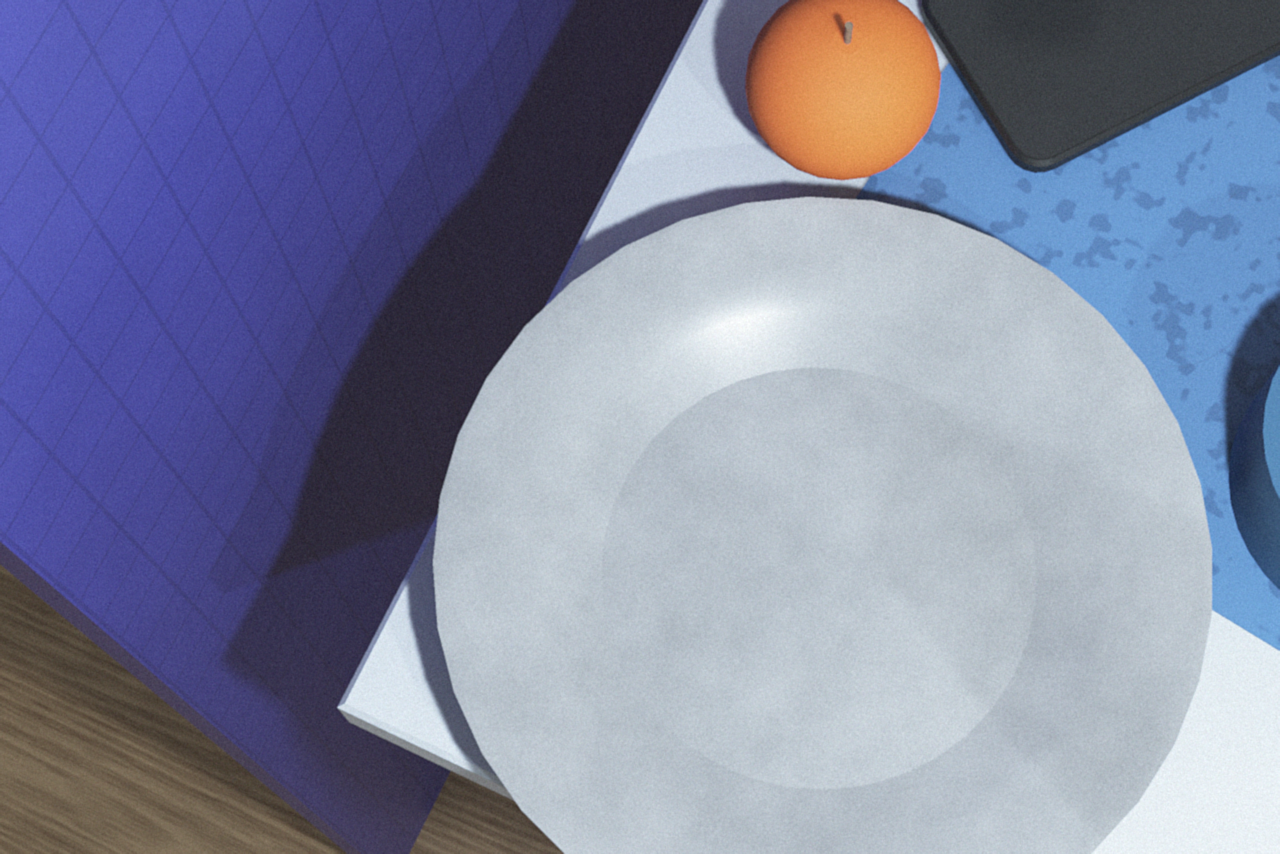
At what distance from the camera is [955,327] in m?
0.72

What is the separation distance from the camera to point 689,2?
3.662 ft

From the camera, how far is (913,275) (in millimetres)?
723

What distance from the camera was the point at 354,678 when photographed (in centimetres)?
70.9

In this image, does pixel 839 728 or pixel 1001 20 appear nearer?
pixel 839 728

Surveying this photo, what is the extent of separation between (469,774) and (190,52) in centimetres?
24.4

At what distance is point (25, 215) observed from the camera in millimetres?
544

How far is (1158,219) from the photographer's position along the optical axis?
744 millimetres

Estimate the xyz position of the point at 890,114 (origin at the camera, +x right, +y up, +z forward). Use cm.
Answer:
(7.7, 9.6, 70.7)

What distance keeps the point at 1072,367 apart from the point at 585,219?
429 millimetres

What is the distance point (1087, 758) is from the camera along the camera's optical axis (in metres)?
0.68

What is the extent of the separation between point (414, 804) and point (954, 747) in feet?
2.21

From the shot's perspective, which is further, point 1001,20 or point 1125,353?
point 1001,20

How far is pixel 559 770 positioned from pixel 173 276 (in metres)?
0.18

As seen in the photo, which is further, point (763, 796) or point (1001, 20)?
point (1001, 20)

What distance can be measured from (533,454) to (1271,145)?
0.26 meters

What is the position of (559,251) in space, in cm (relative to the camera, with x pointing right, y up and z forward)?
(-3.8, 8.2, 107.8)

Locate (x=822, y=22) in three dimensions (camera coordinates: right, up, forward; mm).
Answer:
(56, 125, 708)

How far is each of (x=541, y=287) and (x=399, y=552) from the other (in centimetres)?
14.3

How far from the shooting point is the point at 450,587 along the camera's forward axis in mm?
690

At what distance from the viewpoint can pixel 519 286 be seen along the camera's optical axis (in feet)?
3.39
